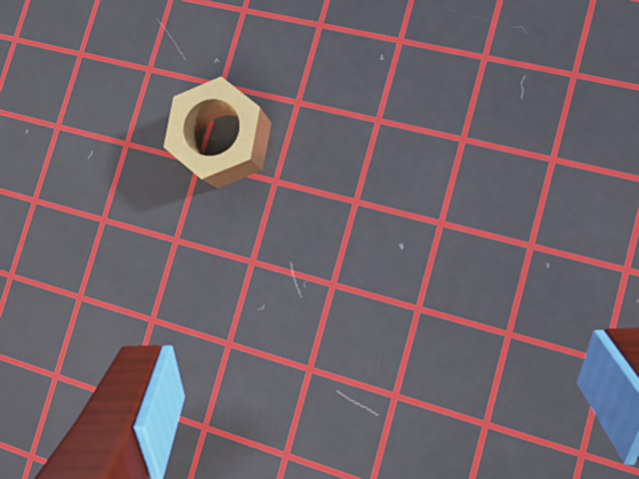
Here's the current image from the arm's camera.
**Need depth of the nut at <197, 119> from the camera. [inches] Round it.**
6 inches

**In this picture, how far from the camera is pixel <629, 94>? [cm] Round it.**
14 centimeters

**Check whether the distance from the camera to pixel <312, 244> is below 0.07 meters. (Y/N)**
N

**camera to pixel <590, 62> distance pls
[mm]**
143 millimeters

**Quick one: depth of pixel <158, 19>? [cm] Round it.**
16 centimeters

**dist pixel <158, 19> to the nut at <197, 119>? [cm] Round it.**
4 centimeters

